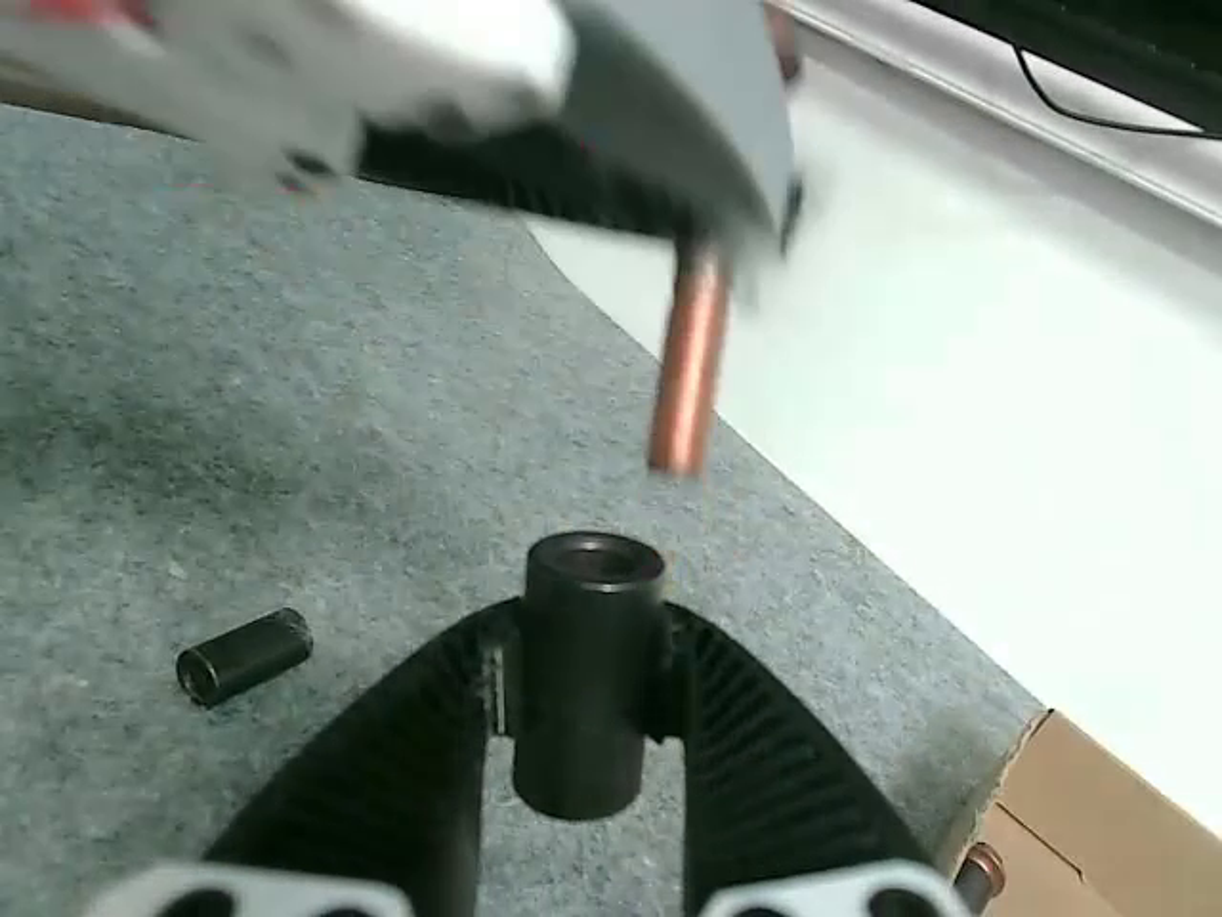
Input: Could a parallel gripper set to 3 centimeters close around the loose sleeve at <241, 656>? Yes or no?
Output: yes
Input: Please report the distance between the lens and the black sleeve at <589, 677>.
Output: It's roughly 11.3 centimeters from the lens.
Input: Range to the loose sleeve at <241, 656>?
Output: Estimated at 24.7 centimeters.
